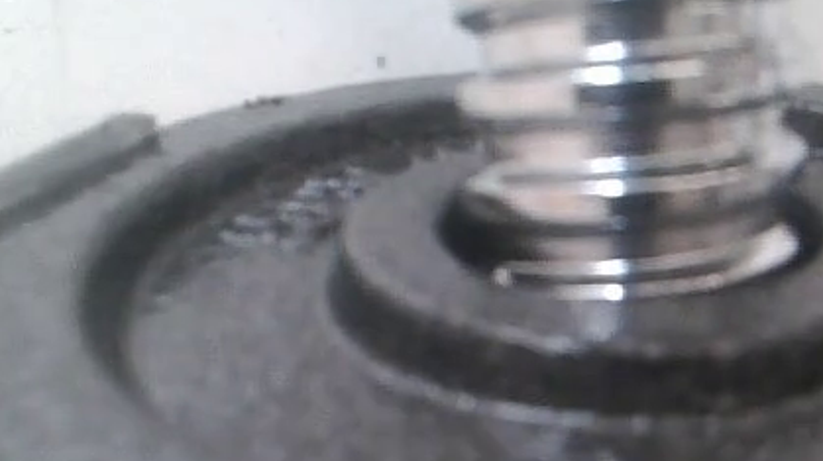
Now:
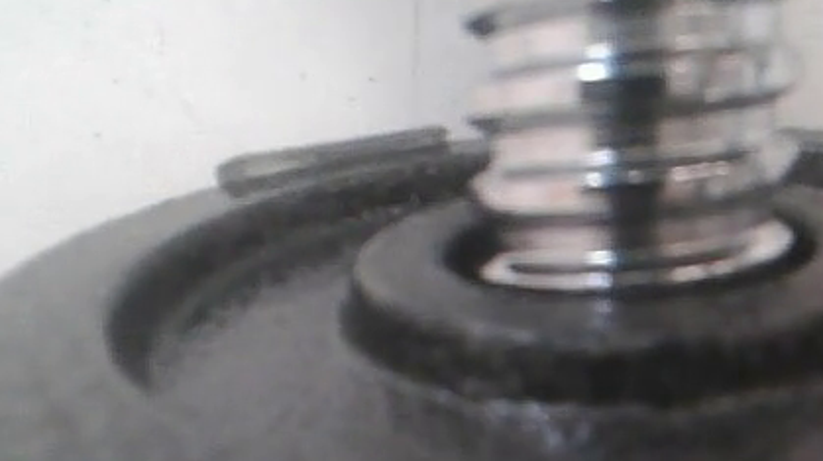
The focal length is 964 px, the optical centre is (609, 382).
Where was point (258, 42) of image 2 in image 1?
out of view
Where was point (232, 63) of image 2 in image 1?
out of view
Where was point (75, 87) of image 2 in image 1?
out of view
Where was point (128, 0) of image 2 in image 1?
out of view
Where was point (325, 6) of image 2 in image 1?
out of view
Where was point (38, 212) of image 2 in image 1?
out of view
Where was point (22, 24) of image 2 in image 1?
out of view
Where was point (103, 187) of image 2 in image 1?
out of view
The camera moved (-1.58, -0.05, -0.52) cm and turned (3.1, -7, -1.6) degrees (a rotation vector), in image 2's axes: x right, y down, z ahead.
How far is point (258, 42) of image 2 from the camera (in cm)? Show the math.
Same point in image 1: out of view, so can't triangulate
Depth ≈ 11.5 cm
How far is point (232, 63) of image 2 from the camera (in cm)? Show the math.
Same point in image 1: out of view, so can't triangulate
Depth ≈ 11.6 cm
